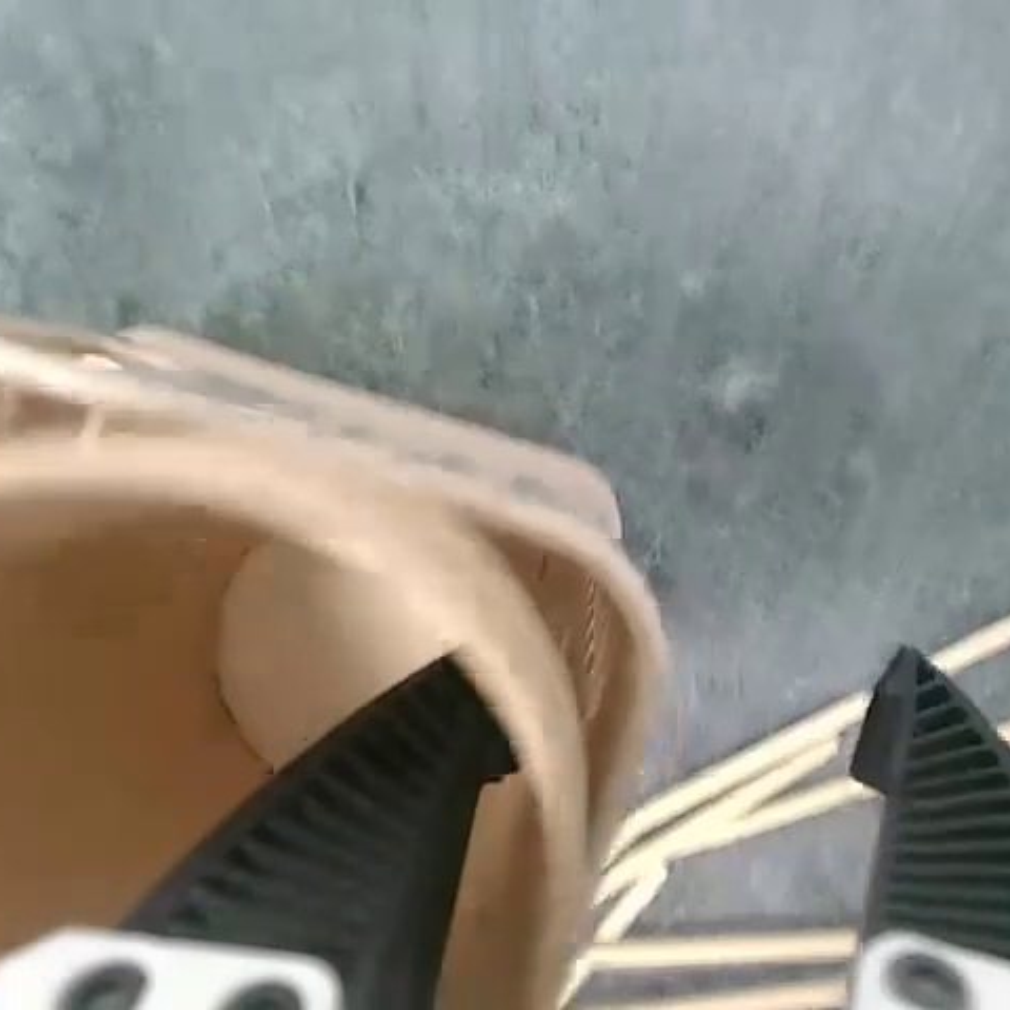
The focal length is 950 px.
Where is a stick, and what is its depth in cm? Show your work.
Position in the image: (676, 842)
Opposite edges: (597, 889), (837, 748)
Size in pixels = sqrt((837 - 597)^2 + (889 - 748)^2) = 278 px
Physical size ≈ 7.5 cm
Distance = focal length * physical size / size in pixels = 950 * 7.5 / 278 = 25.6 cm
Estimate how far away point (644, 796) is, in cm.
26.0
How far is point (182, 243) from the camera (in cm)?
26.3
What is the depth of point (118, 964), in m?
0.073
